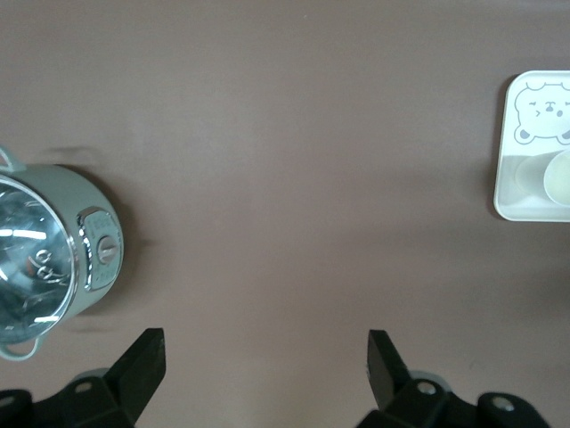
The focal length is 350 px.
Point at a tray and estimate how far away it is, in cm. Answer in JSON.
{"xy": [508, 188], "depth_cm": 53.2}
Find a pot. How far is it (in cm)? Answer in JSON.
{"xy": [53, 259], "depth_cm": 51.5}
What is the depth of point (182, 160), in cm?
55.7
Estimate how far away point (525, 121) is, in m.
0.52
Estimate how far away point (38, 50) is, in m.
0.54
